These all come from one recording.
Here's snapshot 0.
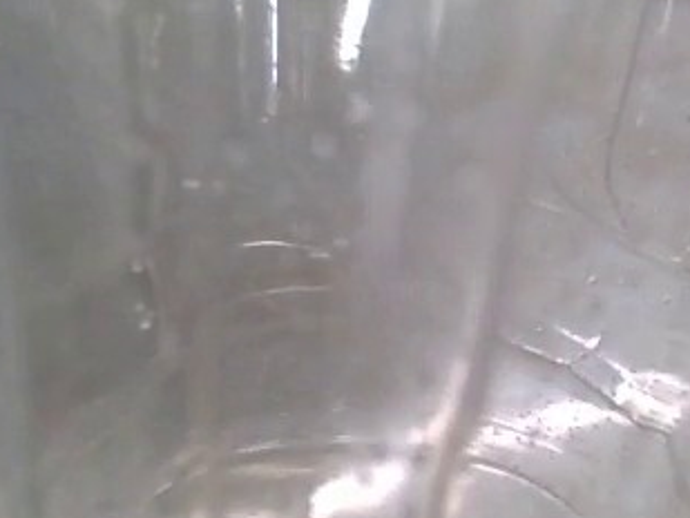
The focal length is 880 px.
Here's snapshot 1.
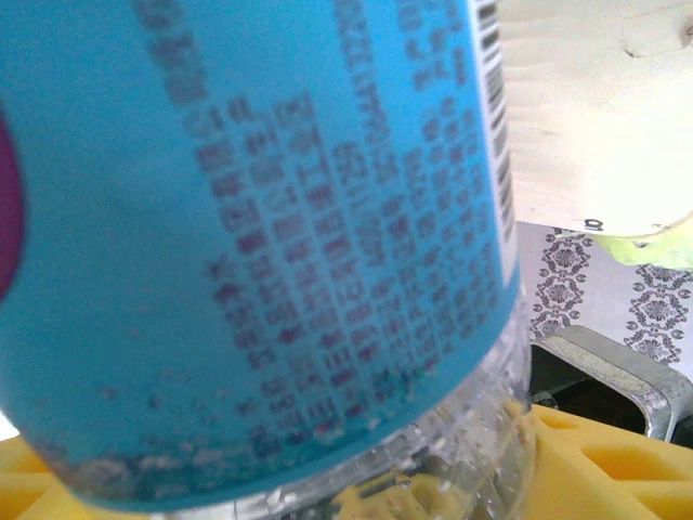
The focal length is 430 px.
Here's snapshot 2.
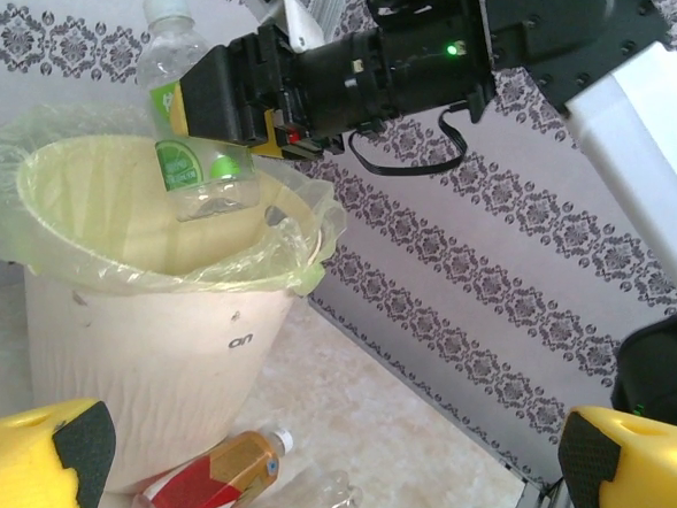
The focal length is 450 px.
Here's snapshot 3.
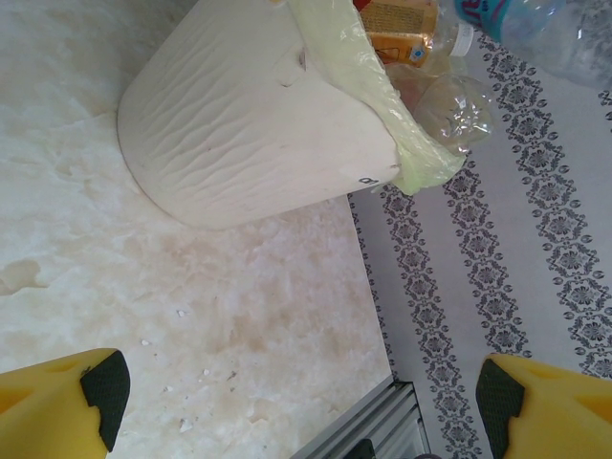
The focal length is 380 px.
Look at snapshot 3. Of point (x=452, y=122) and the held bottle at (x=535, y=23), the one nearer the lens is the held bottle at (x=535, y=23).
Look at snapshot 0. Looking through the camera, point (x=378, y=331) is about 15 centimeters away.
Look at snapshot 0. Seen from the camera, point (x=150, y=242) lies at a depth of 14 centimeters.
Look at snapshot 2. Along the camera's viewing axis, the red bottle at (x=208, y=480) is 44 centimeters out.
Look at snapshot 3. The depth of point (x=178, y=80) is 32 centimeters.
